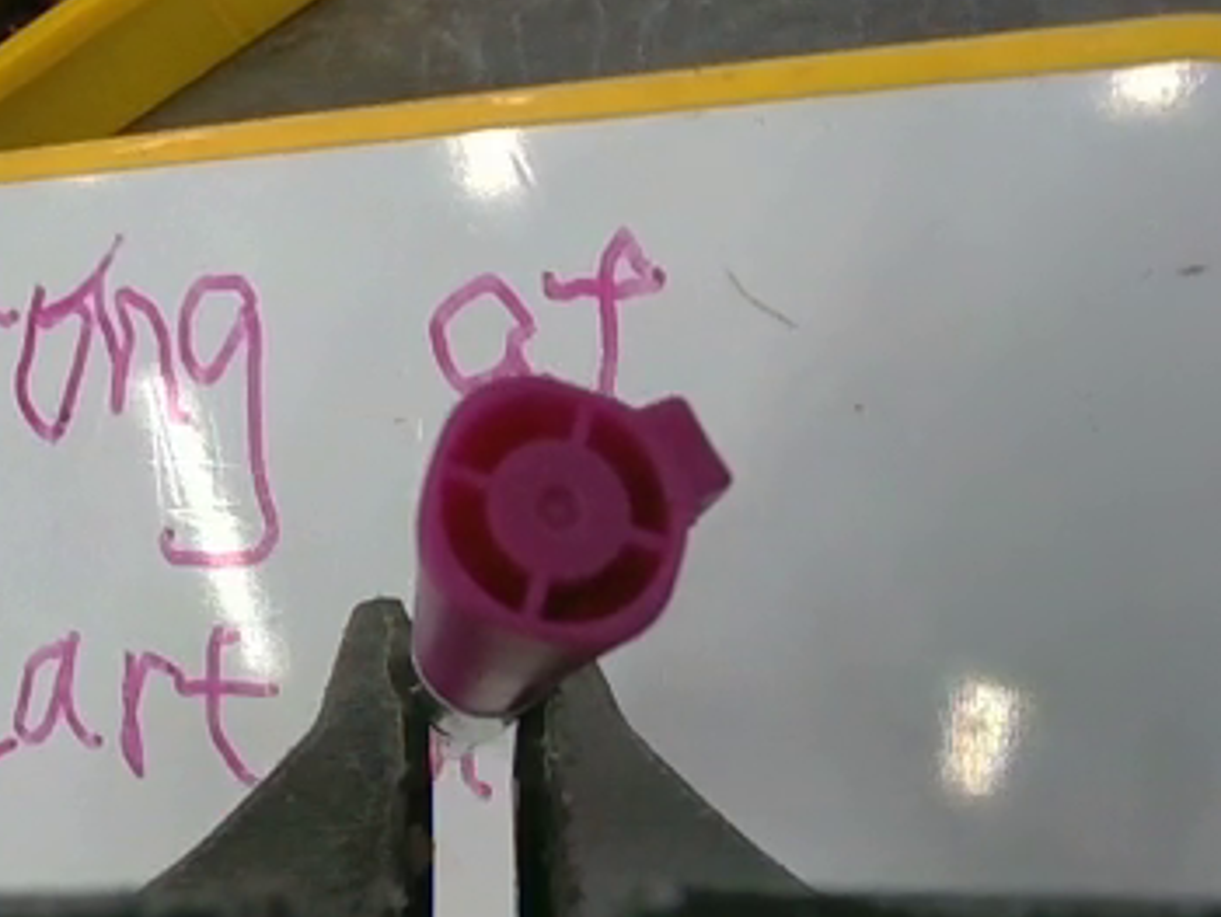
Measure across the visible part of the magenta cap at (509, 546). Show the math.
True span ≈ 1.2 cm
Edges: (418, 532), (676, 573)
Span in pixels = sqrt((676 - 418)^2 + (573 - 532)^2) = 261 px
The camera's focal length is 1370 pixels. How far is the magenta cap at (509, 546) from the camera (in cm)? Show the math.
Distance = focal length * true span / span in pixels = 1370 * 1.2 / 261 = 6.3 cm
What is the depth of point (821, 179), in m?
0.19
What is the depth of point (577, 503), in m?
0.06
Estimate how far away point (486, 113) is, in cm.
21.2
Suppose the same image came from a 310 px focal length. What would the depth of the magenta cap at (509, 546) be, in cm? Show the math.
Distance = focal length * true span / span in pixels = 310 * 1.2 / 261 = 1.4 cm
